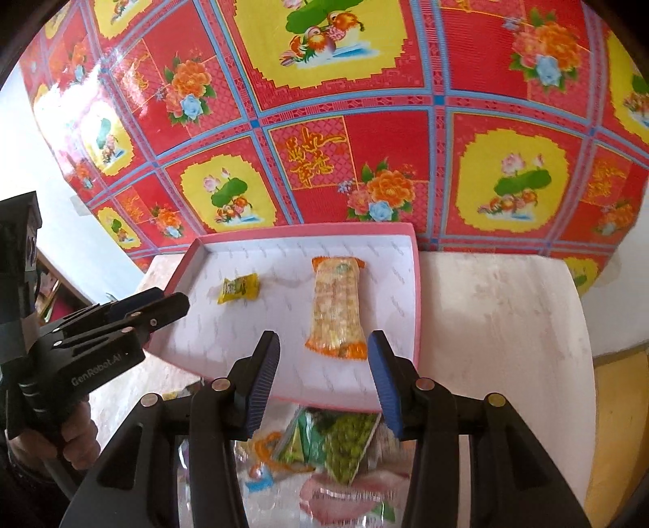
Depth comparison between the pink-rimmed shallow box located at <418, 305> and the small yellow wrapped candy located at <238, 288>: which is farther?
the small yellow wrapped candy
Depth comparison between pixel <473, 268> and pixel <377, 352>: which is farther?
pixel <473, 268>
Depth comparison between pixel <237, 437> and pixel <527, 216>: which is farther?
pixel <527, 216>
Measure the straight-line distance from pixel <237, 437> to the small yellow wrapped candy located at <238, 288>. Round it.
~20 centimeters
